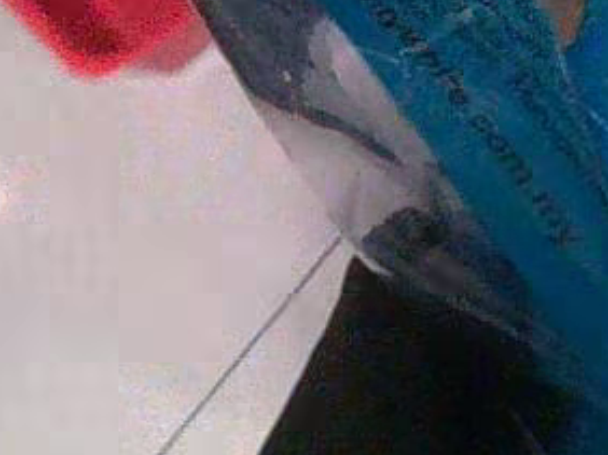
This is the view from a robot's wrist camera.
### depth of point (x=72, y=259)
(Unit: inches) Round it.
29

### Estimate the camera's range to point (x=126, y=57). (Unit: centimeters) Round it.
61

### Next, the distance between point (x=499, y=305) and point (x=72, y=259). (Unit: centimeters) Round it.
69

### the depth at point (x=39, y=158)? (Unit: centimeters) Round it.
74

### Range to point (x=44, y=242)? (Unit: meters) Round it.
0.74

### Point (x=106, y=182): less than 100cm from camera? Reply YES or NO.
YES

